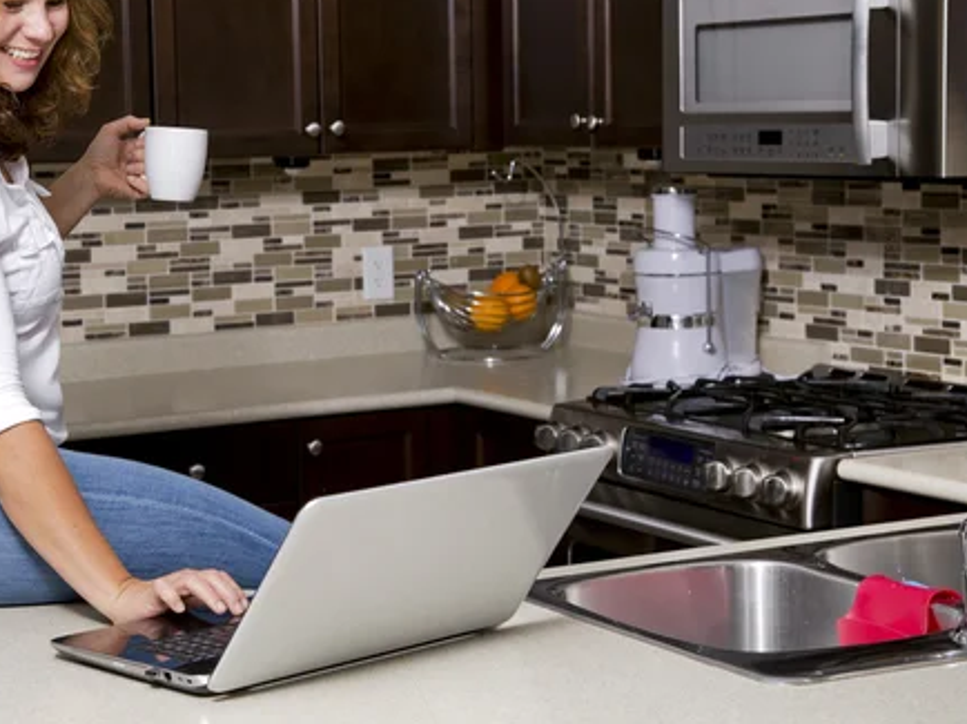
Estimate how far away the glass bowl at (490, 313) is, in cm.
432.0
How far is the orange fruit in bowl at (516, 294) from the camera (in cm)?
426.6
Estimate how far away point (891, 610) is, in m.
1.875
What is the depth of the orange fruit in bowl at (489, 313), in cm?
423.0
